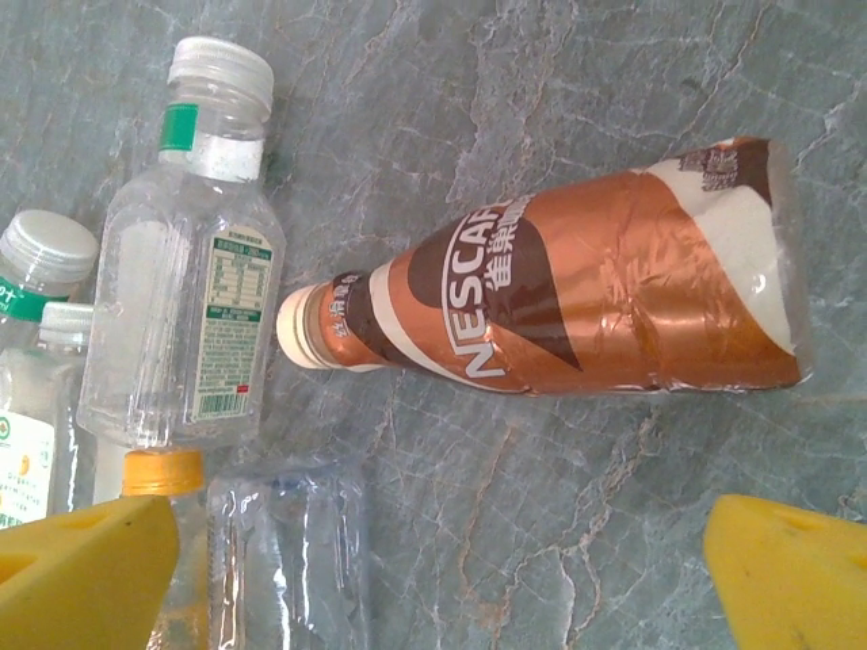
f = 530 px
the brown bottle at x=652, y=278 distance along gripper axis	3 centimeters
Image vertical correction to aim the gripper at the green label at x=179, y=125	up
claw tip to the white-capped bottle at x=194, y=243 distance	15 centimeters
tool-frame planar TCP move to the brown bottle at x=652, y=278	4 centimeters right, 3 centimeters up
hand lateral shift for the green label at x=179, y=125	10 centimeters left
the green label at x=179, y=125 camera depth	21 centimeters
